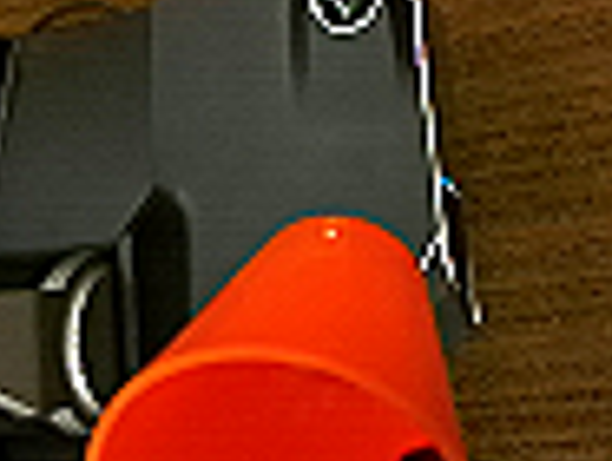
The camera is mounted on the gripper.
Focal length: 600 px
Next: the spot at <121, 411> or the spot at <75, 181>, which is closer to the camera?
spot at <121, 411>
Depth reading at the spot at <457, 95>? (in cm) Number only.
61.6
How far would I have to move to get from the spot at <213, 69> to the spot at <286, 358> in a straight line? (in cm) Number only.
41.1
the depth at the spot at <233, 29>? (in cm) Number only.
49.5
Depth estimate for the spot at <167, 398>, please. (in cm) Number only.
14.5
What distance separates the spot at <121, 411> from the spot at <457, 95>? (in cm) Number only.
55.1
